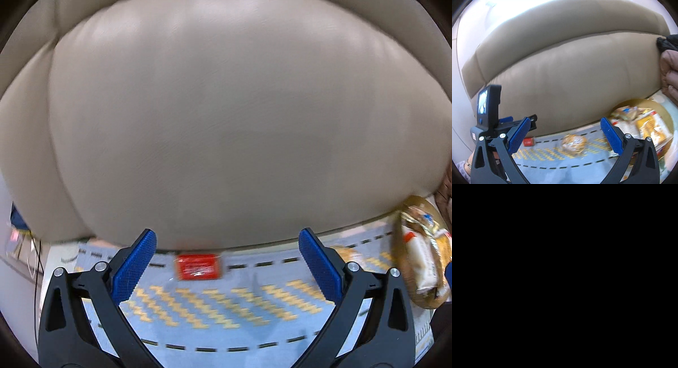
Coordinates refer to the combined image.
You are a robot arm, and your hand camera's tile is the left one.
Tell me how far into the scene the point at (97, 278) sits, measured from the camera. ~5.2 centimeters
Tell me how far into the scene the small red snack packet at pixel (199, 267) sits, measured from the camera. ~24.5 centimeters
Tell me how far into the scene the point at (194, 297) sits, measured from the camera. ~21.9 centimeters
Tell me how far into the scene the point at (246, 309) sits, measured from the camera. ~20.2 centimeters
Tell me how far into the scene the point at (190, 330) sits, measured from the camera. ~18.2 centimeters
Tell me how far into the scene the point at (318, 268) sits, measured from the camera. ~7.7 centimeters
